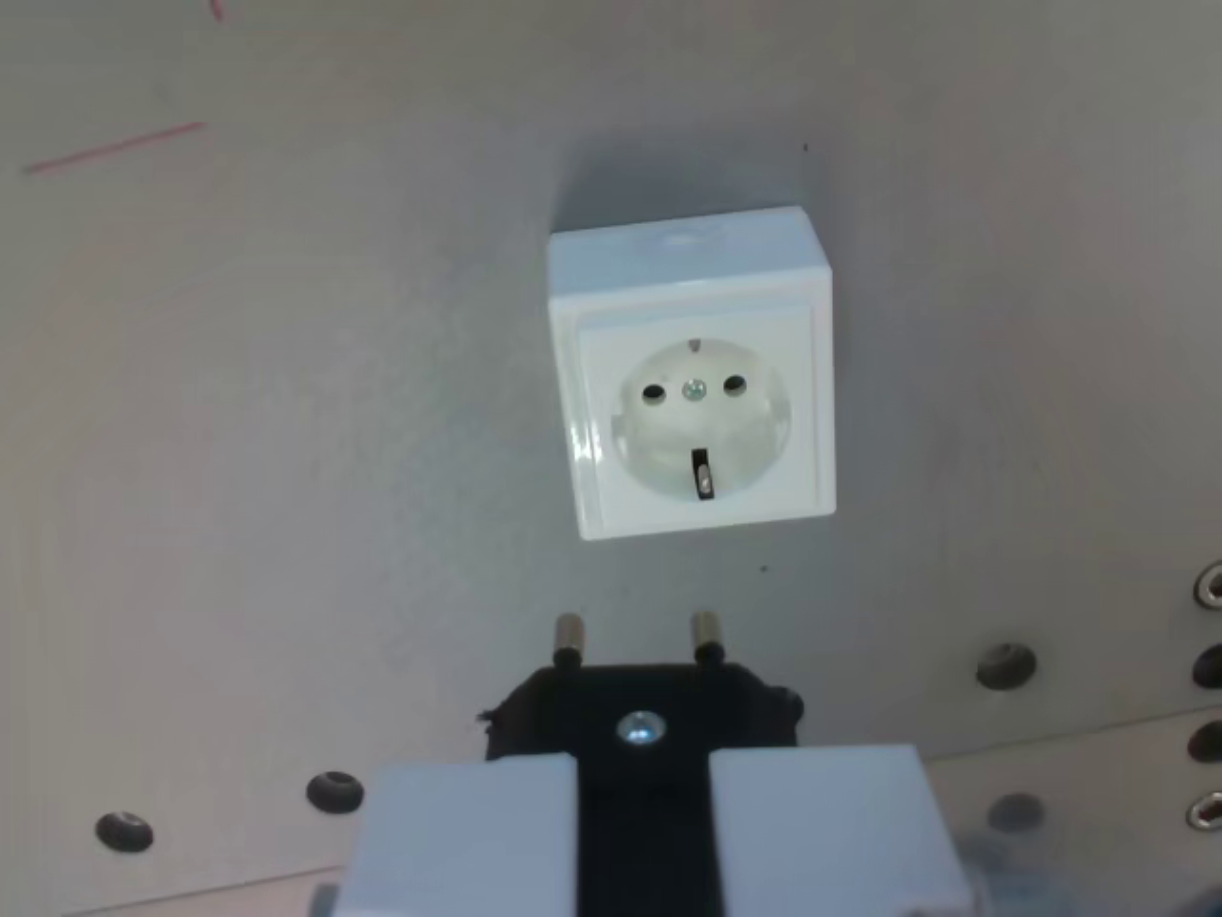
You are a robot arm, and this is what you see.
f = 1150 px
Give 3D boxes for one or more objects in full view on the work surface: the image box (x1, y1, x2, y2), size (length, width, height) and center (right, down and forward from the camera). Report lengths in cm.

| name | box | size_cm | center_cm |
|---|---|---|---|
| white power socket | [548, 206, 836, 539] | [6.0, 6.0, 5.1] | [1.9, -2.3, 27.7] |

